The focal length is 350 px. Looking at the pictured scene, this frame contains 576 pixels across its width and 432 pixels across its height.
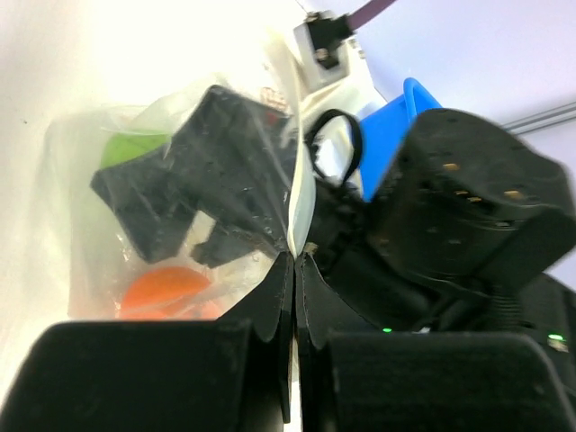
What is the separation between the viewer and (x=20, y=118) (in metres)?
0.25

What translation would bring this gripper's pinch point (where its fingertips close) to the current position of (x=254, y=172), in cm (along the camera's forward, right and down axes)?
(2.4, -2.0, -4.1)

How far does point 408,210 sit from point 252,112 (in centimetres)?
9.1

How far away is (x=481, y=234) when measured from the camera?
4.87 inches

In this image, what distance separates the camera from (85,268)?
0.871 feet

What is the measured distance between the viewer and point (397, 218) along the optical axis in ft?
0.44

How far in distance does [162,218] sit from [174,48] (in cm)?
25.3

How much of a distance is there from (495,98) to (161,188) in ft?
2.72

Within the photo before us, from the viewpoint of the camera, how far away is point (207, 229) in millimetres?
191

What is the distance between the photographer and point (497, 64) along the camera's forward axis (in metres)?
0.69

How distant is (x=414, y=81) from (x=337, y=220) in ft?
1.50

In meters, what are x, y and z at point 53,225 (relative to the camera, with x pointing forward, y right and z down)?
(0.257, -0.176, 0.006)

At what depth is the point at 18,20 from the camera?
0.875ft

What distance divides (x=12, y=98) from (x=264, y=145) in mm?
213

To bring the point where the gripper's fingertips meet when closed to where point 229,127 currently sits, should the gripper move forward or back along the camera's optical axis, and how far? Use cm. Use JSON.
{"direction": "forward", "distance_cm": 2.5}

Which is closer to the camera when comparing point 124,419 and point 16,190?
point 124,419

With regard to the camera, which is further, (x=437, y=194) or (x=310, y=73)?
(x=310, y=73)

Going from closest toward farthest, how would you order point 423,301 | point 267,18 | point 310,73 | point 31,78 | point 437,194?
point 437,194 < point 423,301 < point 310,73 < point 31,78 < point 267,18

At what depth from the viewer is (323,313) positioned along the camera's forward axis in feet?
0.27

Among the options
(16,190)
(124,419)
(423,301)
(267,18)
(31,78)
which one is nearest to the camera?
(124,419)

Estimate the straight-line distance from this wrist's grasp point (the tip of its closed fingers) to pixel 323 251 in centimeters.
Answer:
3.3

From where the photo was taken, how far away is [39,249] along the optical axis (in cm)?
24.7

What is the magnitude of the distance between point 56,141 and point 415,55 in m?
0.65

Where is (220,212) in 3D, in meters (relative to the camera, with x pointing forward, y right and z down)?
(0.184, -0.038, -0.002)

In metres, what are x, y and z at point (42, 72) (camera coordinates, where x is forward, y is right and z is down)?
(0.271, -0.195, -0.113)

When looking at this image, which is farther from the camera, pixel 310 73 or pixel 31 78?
pixel 31 78

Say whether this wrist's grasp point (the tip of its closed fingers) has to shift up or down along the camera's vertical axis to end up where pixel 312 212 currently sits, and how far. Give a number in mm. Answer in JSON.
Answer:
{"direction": "up", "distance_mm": 21}
